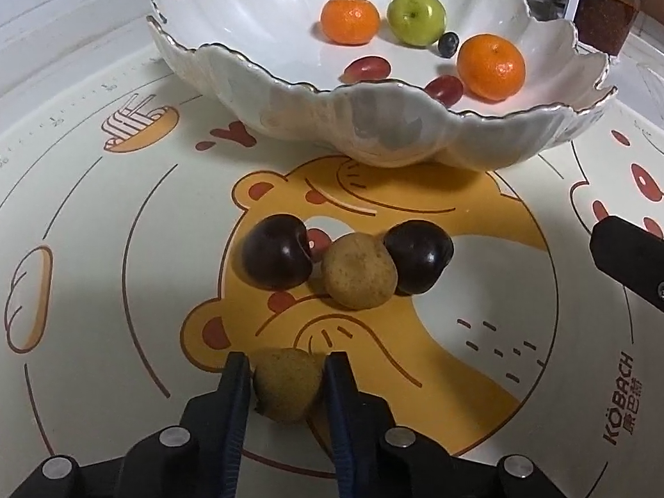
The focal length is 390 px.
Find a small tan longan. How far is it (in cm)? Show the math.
Pixel: (285, 384)
Edge pixels: (280, 423), (288, 347)
Apparent size = √((288 − 280)² + (423 − 347)²) = 76 px
Actual size ≈ 2.3 cm
Distance = focal length × actual size ÷ apparent size = 390 × 2.3 ÷ 76 = 11.8 cm
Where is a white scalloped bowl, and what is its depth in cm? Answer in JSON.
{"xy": [278, 85], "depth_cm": 12.8}
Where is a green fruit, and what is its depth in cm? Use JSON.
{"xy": [416, 18], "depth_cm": 24.4}
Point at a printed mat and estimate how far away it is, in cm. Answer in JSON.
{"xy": [35, 149], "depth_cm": 21.4}
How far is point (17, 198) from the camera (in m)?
0.187
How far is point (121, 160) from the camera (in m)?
0.201
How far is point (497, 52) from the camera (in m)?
0.195
